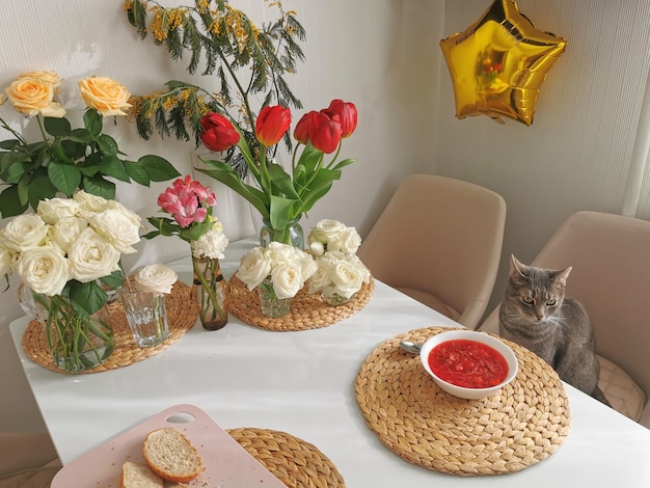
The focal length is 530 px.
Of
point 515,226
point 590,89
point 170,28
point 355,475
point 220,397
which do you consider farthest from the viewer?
point 515,226

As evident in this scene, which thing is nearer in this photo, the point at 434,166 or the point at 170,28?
the point at 170,28

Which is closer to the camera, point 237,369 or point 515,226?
point 237,369

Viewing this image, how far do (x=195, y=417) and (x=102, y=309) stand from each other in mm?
305

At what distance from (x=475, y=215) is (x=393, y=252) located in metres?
0.32

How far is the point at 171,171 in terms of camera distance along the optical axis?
45.6 inches

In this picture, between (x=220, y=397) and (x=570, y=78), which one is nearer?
(x=220, y=397)

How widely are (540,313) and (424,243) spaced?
1.93 feet

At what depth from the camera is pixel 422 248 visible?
1.77 meters

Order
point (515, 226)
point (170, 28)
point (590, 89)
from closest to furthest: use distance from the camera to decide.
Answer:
point (170, 28) < point (590, 89) < point (515, 226)

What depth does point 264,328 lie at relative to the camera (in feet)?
3.73

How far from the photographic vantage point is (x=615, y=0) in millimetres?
1352

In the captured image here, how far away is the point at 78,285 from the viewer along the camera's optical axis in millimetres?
900

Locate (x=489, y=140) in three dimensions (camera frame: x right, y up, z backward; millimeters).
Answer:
(550, 346, -1772)

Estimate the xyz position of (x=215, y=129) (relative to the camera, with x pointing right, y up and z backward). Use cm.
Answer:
(-22, 23, -107)

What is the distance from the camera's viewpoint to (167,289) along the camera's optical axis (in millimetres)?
1020

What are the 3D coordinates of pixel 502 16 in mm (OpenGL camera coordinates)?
(483, 622, -1446)

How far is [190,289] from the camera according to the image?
4.18 ft

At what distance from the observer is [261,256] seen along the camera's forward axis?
42.3 inches

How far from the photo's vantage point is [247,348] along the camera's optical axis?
108cm

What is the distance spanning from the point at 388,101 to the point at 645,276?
93 centimetres

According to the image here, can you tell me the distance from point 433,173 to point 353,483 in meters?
1.44

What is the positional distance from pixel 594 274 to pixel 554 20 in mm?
715
